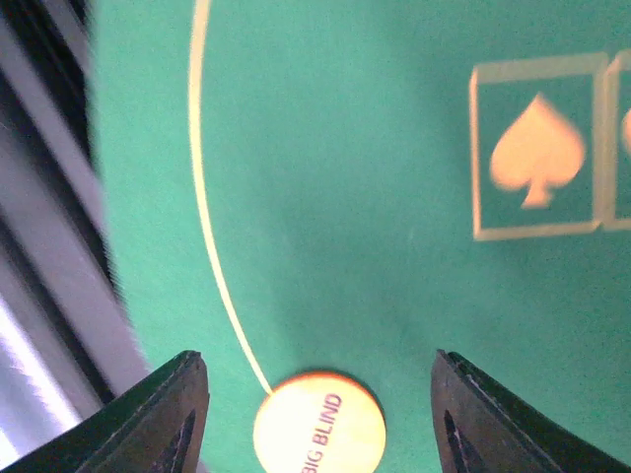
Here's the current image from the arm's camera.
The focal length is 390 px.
Q: What's the approach-axis offset to the orange disc marked BIG BLIND from the fingertips, in inches?
A: About 1.1 inches.
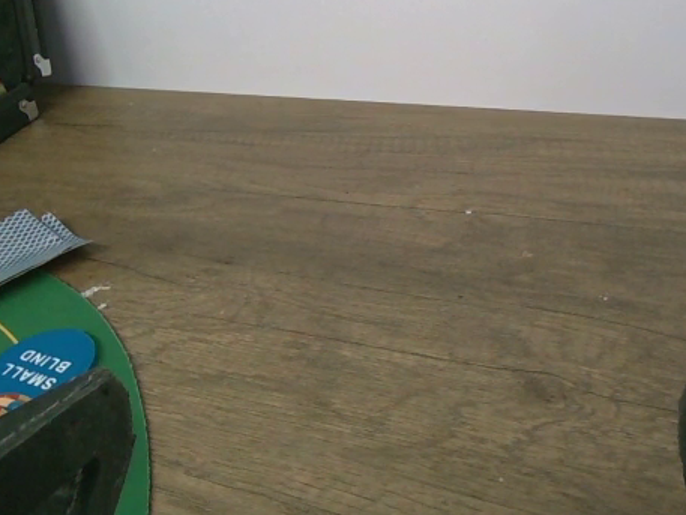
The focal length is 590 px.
Q: What's the approach-axis offset to the blue disc from the fingertips, in inches?
A: About 5.4 inches.
